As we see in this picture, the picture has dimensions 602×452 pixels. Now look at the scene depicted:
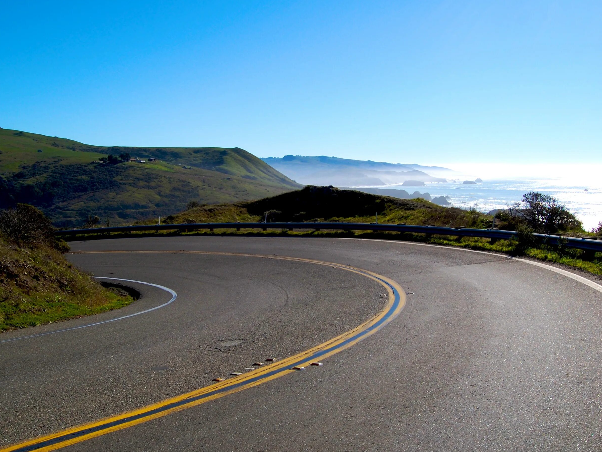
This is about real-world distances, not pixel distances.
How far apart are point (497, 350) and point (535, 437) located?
2.31 metres

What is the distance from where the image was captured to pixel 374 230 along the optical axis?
74.5 ft

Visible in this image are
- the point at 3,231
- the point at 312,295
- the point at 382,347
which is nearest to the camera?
the point at 382,347

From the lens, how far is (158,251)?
68.6ft

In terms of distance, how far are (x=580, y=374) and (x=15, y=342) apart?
7.35m

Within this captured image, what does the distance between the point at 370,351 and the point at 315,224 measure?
1879 cm

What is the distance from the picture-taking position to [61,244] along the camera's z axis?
63.6 ft

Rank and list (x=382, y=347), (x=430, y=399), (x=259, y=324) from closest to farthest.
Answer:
(x=430, y=399), (x=382, y=347), (x=259, y=324)

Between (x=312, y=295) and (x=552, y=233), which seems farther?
(x=552, y=233)

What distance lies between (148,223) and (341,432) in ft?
104

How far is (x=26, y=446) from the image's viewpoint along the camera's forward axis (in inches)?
149

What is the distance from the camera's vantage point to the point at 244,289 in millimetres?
11684

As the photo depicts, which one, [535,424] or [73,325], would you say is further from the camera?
[73,325]

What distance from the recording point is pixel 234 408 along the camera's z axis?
4.47m

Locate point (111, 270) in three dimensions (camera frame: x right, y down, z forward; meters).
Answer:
(-6.57, 1.53, 17.02)

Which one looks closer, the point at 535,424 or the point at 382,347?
the point at 535,424

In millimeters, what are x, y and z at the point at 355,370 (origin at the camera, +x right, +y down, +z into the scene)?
(608, 1600, 5497)

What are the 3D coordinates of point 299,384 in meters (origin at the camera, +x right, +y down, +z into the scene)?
(-0.02, 1.63, 5.07)

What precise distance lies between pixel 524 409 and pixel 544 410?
168 millimetres

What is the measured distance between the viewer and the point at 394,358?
19.3 ft

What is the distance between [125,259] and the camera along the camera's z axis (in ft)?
63.4

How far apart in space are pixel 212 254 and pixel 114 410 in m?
14.5

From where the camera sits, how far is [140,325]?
8.13 metres
